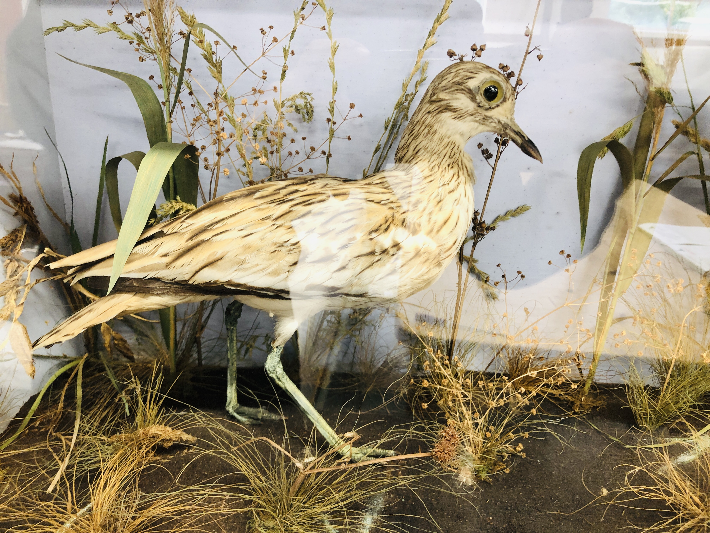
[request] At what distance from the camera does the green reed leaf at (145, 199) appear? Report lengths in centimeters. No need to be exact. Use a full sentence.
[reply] Relative to the camera, the green reed leaf at (145, 199) sits at a depth of 33 cm.
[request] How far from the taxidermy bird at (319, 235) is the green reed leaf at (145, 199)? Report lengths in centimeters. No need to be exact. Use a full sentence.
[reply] Taking depth into account, the green reed leaf at (145, 199) and the taxidermy bird at (319, 235) are 12 cm apart.
